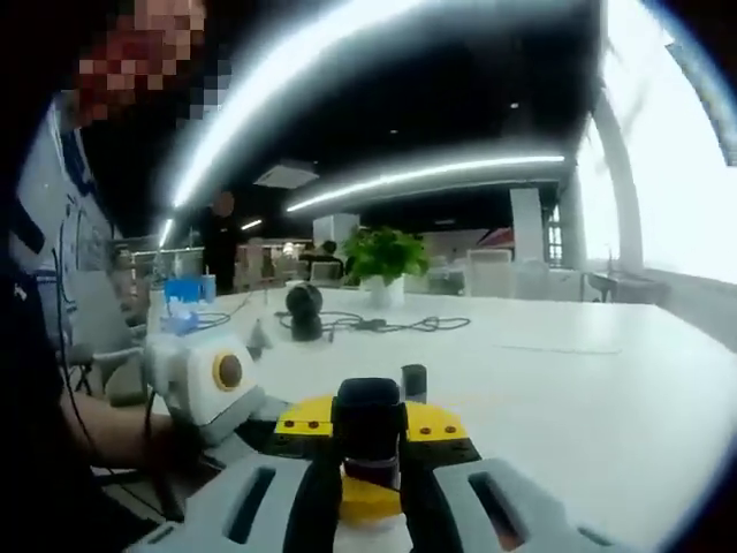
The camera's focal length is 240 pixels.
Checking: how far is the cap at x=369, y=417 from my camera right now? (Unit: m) Around 0.093 m.
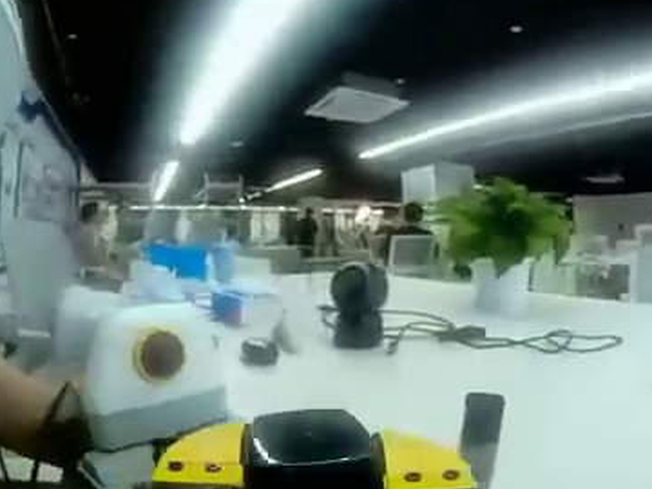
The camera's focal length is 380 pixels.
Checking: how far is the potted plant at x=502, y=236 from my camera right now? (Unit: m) Around 0.768 m.
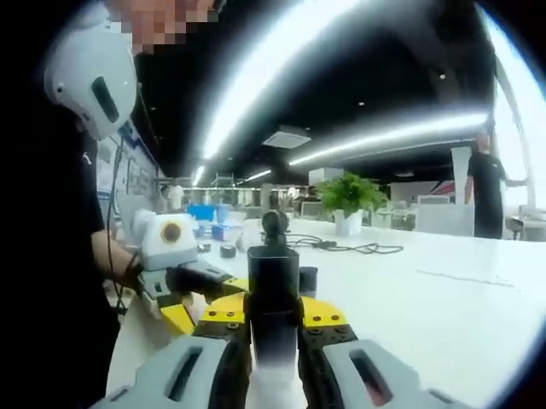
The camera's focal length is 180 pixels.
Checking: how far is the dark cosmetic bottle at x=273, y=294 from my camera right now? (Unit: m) Around 0.093 m.
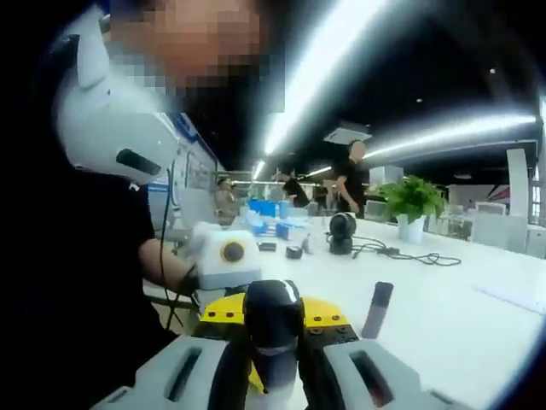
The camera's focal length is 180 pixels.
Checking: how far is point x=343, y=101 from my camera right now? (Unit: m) Around 2.499 m.
